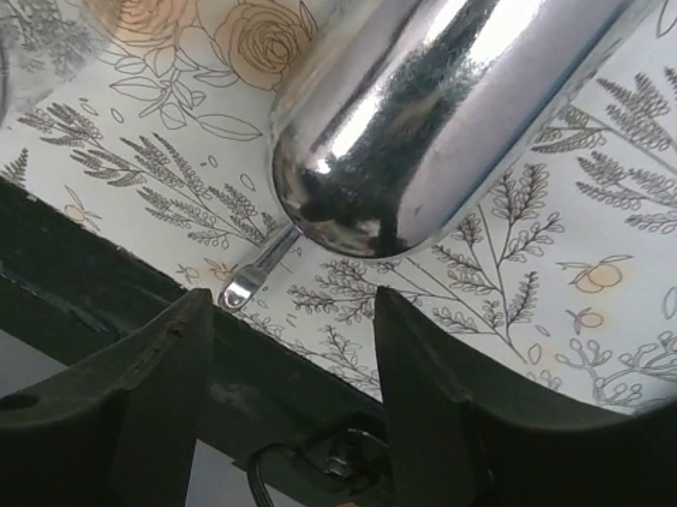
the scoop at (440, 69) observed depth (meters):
0.115
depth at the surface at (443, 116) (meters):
0.119
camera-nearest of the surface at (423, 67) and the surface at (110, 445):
surface at (110, 445)
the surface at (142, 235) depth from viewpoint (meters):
0.212
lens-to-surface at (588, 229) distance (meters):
0.164
